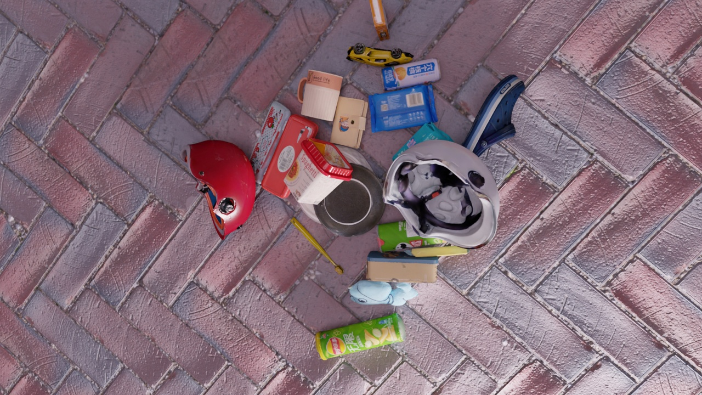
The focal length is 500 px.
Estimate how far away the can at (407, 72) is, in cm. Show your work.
Edge pixels: (382, 79), (440, 68)
Real size parallel to the image plane: about 13.6 cm
Apparent size = sqrt((440 - 382)^2 + (79 - 68)^2) = 59 px
Depth = focal length * real size / apparent size = 500 * 13.6 / 59 = 115.3 cm
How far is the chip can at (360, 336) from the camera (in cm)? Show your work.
Edge pixels: (315, 346), (404, 325)
Real size parallel to the image plane: about 22.7 cm
Apparent size = sqrt((404 - 315)^2 + (346 - 325)^2) = 91 px
Depth = focal length * real size / apparent size = 500 * 22.7 / 91 = 124.7 cm
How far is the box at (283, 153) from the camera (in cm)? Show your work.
Edge pixels: (296, 114), (263, 189)
Real size parallel to the image plane: about 19.7 cm
Apparent size = sqrt((296 - 263)^2 + (189 - 114)^2) = 82 px
Depth = focal length * real size / apparent size = 500 * 19.7 / 82 = 120.1 cm
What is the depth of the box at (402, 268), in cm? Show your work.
Edge pixels: (366, 266), (437, 268)
Real size parallel to the image plane: about 16.9 cm
Apparent size = sqrt((437 - 366)^2 + (268 - 266)^2) = 71 px
Depth = focal length * real size / apparent size = 500 * 16.9 / 71 = 119.0 cm
